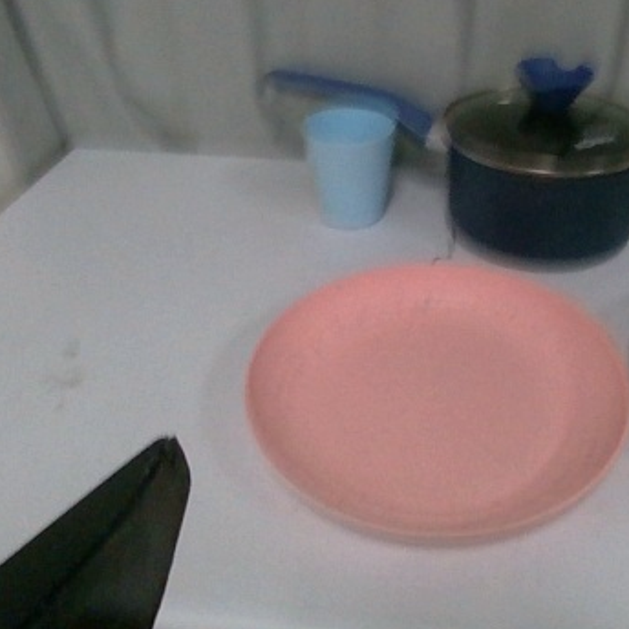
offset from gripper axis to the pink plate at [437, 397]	right 14 mm; down 218 mm
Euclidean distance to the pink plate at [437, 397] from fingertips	360 mm
